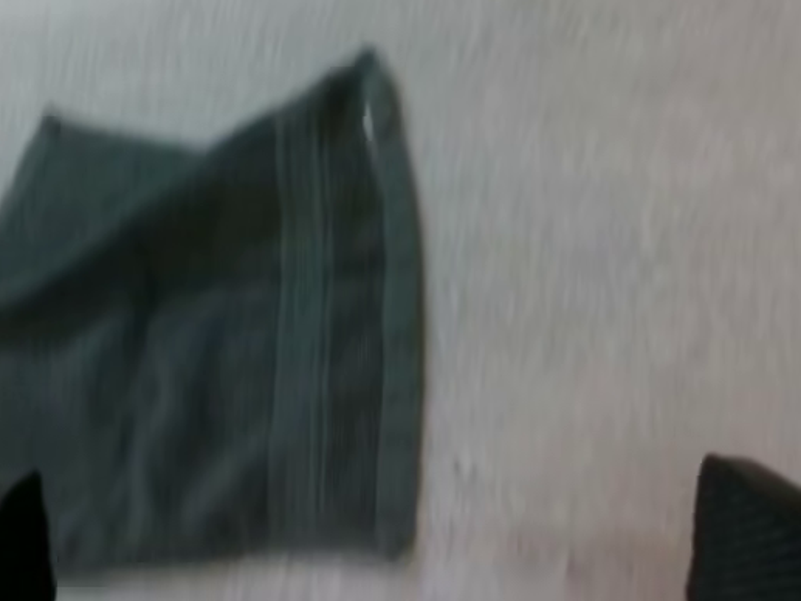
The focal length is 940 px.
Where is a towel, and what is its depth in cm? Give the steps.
Pixel: (183, 350)
Edge pixels: (131, 138), (157, 564)
Size in pixels = sqrt((157 - 131)^2 + (564 - 138)^2) = 427 px
Actual size: about 21.5 cm
Distance from the camera = focal length * actual size / size in pixels = 940 * 21.5 / 427 = 47.3 cm
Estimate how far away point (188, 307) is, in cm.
44.7
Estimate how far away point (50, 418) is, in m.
0.450
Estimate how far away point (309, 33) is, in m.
0.489
